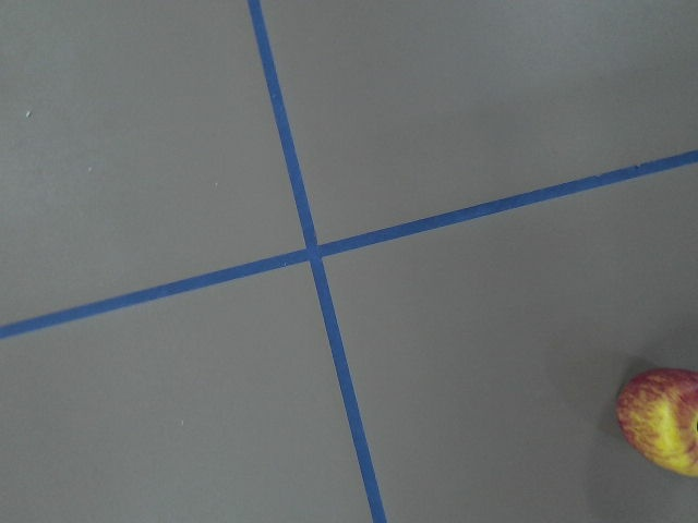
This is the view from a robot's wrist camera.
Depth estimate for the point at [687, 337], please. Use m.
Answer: 0.39
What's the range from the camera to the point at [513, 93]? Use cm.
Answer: 41
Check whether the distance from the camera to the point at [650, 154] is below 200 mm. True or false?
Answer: false
